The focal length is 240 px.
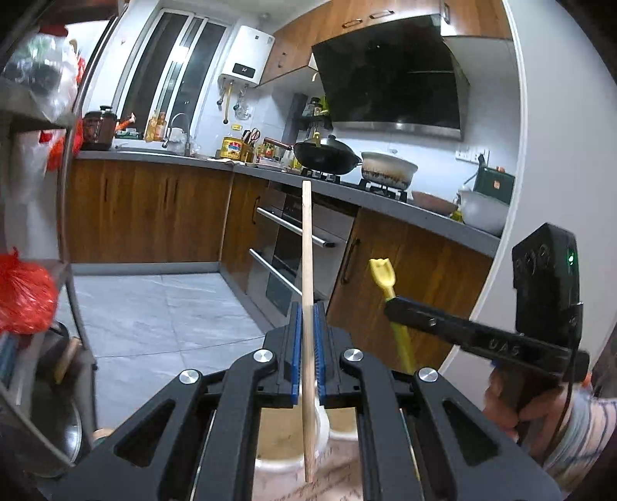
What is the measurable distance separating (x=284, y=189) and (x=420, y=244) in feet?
2.117

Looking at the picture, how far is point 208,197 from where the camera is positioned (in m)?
1.397

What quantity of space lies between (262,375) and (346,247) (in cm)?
66.2

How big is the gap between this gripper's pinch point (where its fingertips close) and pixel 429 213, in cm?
46.8

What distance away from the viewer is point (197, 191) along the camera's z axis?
1.339 meters

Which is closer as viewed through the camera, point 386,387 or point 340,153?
point 386,387

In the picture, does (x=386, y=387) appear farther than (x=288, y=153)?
No

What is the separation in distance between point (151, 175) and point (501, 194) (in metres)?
1.675

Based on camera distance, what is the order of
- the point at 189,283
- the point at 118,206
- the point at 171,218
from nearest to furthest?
1. the point at 118,206
2. the point at 171,218
3. the point at 189,283

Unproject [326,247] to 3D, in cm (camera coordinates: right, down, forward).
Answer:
(6.2, -1.7, 74.2)

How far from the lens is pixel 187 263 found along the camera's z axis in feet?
4.837

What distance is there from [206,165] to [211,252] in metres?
0.596

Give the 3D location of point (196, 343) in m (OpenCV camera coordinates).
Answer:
(-0.507, 0.417, 0.960)

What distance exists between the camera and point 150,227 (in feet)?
4.036

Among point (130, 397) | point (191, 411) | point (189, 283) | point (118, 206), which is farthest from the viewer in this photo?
point (189, 283)

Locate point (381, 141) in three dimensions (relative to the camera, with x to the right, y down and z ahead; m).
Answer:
(0.436, -0.646, 1.217)

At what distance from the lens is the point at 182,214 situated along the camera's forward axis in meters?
1.336

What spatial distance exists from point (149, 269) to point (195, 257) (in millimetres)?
341

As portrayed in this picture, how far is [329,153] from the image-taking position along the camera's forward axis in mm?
1056

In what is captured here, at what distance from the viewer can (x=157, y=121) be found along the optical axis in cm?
139.5

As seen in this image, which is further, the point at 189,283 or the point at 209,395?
the point at 189,283

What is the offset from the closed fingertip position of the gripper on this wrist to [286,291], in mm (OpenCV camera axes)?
(-82, 126, 843)

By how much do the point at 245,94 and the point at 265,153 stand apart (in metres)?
0.641

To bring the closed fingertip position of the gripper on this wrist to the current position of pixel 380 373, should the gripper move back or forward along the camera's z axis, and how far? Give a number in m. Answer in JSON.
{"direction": "back", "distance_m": 0.062}

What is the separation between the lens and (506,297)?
28.7 centimetres

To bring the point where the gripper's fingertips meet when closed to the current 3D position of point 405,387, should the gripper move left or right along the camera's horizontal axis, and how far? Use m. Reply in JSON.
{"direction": "right", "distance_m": 0.034}

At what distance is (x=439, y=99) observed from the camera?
778mm
